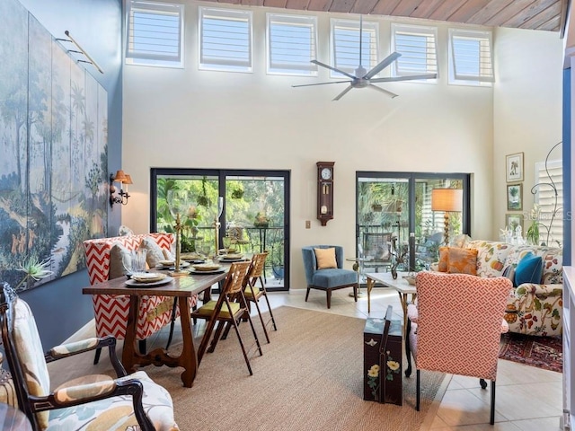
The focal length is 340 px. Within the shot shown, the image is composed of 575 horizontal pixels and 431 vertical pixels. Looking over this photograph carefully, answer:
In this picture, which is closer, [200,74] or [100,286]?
[100,286]

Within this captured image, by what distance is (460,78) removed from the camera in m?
6.05

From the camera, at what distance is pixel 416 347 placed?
7.41 ft

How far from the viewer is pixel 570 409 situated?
1.68 m

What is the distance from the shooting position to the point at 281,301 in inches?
201

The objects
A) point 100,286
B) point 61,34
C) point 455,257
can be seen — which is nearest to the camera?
point 100,286

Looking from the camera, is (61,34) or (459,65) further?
(459,65)

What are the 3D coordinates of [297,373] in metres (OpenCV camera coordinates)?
(0.09, 1.30, 2.79)

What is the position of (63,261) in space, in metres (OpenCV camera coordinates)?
(-2.13, 0.44, 3.22)

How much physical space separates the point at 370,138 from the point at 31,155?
4.73m

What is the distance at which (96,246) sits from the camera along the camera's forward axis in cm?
304

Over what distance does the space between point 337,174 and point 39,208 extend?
13.7 feet

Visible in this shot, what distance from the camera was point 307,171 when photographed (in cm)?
565

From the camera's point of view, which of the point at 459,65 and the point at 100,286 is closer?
the point at 100,286

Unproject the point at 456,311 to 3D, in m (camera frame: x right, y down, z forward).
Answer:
(1.04, 0.59, 2.09)

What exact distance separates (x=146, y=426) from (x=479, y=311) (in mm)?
1883

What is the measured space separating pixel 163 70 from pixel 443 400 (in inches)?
217

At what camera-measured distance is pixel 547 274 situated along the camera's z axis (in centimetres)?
379

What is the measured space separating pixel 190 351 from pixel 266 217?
330 centimetres

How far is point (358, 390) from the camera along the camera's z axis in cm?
250

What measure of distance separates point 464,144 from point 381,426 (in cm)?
537

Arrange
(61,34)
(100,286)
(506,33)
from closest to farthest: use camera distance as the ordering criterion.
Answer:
(100,286), (61,34), (506,33)

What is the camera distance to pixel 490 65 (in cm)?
615
